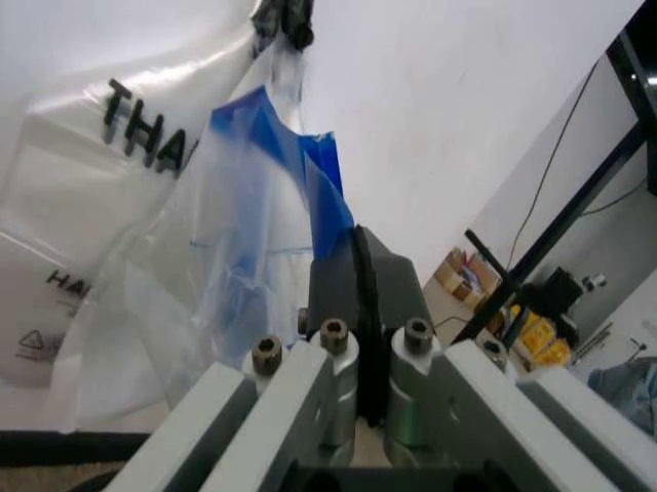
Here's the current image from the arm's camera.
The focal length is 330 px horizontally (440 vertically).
In this image, the depth of the spot at pixel (577,301) is roughly 439.7 cm.
The distance between the lens and the spot at pixel (411,76) is 44.2 cm.
The spot at pixel (513,279) lies at roughly 125.0 cm from the camera.
The spot at pixel (631,79) appears at a camera distance of 100.6 cm.
Measured from the camera, the spot at pixel (37,84) is 27.6 cm away.
Of the two, the spot at pixel (149,34) and the spot at pixel (373,63), the farther is the spot at pixel (373,63).
